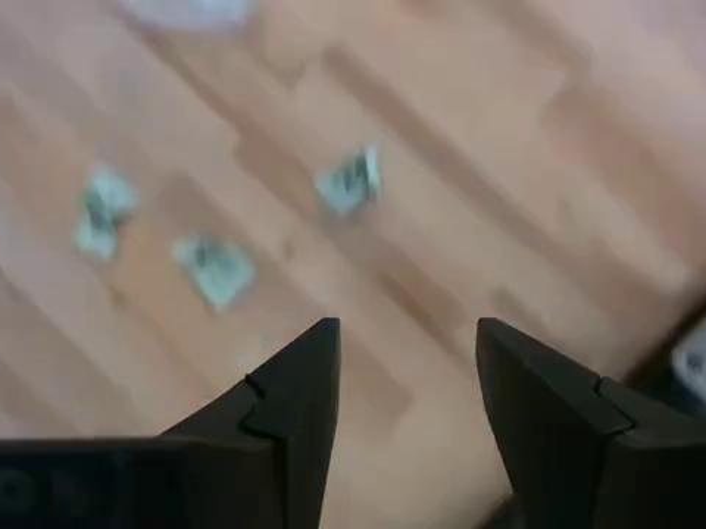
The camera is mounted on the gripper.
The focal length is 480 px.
(1) What's the distance to the point at (655, 37) from the camera position? A rough figure will do.
Solution: Depth: 298 millimeters.
(2) Along the viewing direction, how far away is the point at (637, 228)? A rough figure will do.
Solution: Looks like 306 millimeters.
(3) How far is the point at (391, 276) from where the picture was taken? A rough figure will do.
Solution: Close to 330 millimeters.
